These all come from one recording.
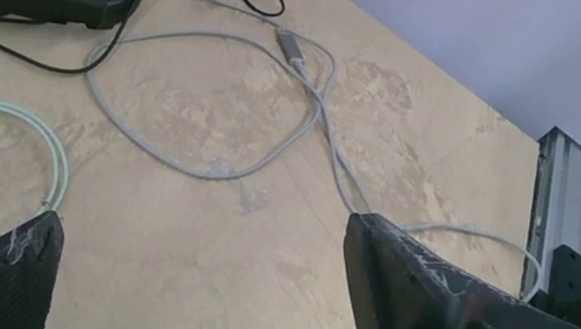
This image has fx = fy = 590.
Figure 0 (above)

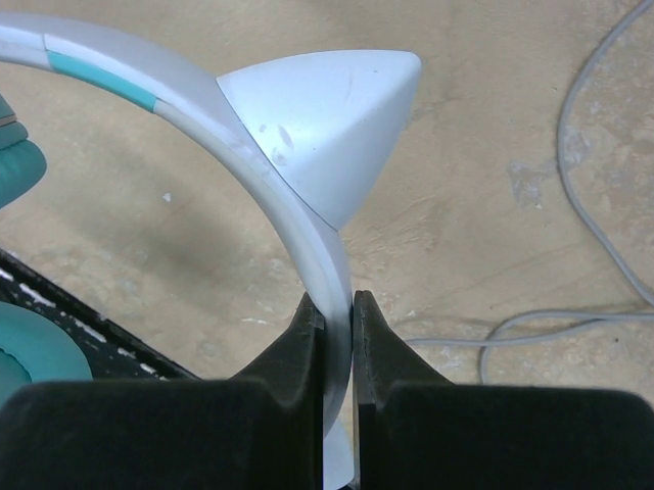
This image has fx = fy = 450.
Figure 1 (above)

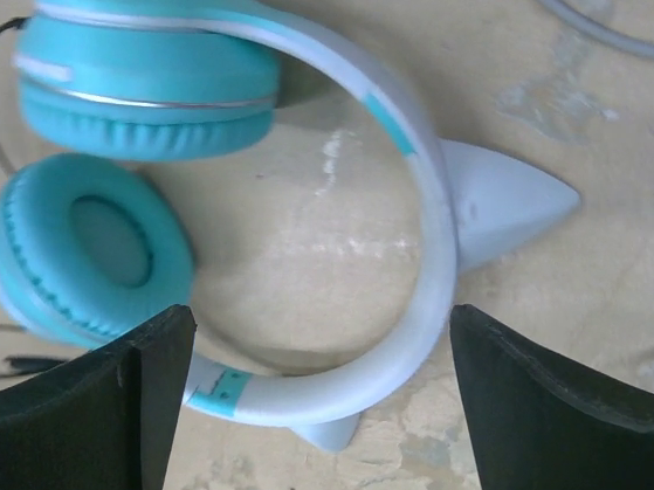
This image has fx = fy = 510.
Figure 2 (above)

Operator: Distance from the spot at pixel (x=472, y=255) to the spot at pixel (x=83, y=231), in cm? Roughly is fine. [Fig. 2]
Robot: 16 centimeters
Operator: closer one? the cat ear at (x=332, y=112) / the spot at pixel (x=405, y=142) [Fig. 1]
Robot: the cat ear at (x=332, y=112)
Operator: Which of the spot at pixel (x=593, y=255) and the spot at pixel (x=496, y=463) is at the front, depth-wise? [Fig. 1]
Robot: the spot at pixel (x=496, y=463)
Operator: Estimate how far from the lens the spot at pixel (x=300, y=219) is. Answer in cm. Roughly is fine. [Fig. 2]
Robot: 22 centimeters
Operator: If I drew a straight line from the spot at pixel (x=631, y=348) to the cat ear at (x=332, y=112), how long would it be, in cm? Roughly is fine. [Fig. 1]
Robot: 32 centimeters
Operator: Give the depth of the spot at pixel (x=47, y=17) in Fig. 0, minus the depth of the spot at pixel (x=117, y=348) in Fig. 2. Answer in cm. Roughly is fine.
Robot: 31 centimeters
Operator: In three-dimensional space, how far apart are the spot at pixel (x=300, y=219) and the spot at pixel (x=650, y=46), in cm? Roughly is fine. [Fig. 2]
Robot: 14 centimeters
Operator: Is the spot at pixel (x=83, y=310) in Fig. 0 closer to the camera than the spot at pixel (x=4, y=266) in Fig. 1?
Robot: no
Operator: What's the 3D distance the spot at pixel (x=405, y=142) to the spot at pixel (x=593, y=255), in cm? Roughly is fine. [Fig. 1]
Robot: 15 centimeters
